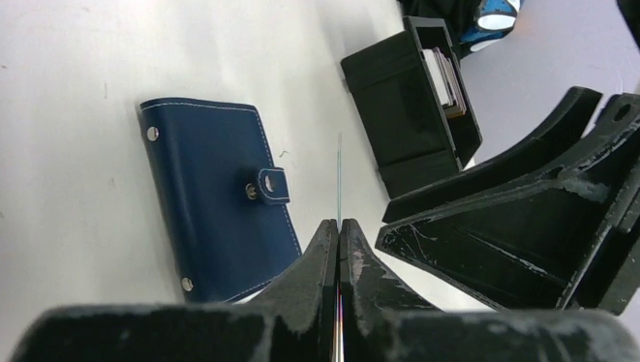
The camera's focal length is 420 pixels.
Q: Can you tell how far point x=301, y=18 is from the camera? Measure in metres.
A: Maybe 0.353 metres.
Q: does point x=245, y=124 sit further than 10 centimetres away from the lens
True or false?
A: true
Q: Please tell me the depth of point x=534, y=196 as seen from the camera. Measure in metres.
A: Estimated at 0.167 metres.
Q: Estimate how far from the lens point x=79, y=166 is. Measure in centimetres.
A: Roughly 18.2 centimetres from the viewpoint.
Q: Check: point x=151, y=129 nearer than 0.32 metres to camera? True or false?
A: true
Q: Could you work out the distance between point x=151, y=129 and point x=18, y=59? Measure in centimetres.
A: My estimate is 5.5 centimetres.
